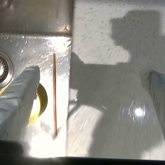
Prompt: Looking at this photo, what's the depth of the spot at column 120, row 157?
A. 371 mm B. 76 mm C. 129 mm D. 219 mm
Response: D

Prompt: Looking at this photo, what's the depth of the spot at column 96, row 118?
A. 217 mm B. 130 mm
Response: A

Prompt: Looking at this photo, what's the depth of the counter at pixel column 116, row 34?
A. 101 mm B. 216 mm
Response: B

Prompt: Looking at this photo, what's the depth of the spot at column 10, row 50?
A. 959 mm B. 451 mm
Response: B

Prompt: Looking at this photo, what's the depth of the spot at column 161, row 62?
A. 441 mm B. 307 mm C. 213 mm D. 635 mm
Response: C

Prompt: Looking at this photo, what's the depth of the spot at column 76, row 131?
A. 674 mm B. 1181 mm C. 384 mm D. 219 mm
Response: D

